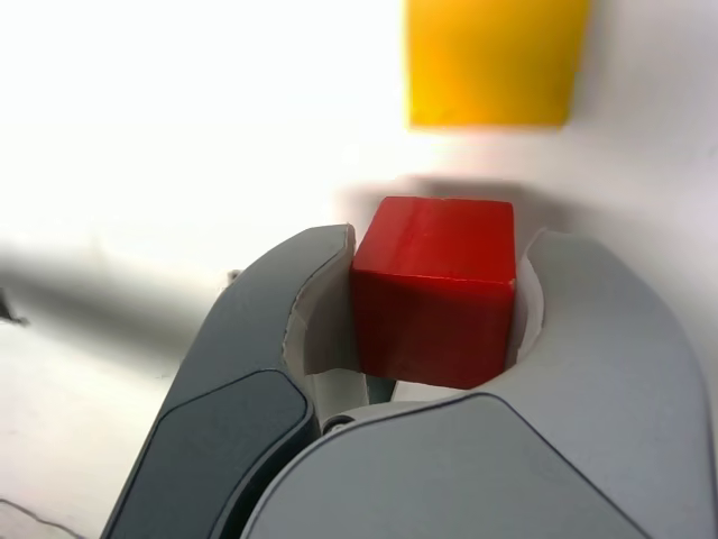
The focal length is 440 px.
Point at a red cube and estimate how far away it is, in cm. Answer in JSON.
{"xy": [432, 326], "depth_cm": 10.9}
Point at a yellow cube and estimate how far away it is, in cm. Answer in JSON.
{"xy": [494, 63], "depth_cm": 10.2}
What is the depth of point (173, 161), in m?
0.192
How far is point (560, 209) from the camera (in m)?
0.160
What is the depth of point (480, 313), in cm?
10.3
